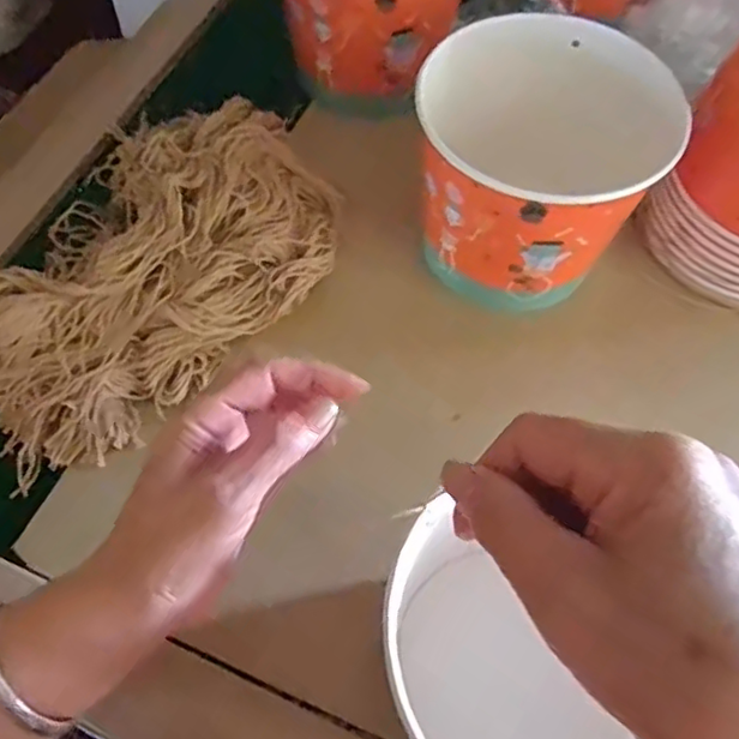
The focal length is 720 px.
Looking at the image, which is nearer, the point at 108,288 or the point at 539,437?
the point at 539,437

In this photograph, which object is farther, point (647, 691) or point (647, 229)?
point (647, 229)

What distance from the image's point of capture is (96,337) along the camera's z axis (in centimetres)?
46.4

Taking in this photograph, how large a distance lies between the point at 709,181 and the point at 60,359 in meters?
0.437

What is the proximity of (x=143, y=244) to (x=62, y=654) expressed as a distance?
275 millimetres

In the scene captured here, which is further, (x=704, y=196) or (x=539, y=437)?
(x=704, y=196)

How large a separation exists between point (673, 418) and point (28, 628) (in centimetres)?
45.2

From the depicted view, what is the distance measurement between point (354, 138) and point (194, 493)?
0.445 metres

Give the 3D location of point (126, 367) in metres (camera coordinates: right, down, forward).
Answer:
(-0.159, -0.001, 0.465)

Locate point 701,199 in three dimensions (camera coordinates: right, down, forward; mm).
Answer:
(222, -114, 487)

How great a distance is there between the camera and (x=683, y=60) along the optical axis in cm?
64.0

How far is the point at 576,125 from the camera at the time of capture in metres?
0.493

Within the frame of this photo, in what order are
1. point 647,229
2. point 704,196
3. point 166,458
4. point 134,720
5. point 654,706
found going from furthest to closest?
point 647,229
point 704,196
point 134,720
point 166,458
point 654,706

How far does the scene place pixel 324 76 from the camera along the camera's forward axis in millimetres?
581

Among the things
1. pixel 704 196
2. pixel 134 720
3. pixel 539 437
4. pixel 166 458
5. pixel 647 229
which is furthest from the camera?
pixel 647 229

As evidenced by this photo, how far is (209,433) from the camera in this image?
31.1 centimetres

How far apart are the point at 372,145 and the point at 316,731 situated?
0.476m

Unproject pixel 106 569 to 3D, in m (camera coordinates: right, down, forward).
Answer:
(-0.111, 0.084, 0.298)

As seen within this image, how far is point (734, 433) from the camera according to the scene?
0.529 meters

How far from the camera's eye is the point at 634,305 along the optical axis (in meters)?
0.549

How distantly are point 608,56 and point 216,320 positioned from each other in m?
0.319

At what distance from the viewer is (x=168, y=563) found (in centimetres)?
28.8

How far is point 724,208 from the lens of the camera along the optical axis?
1.554ft
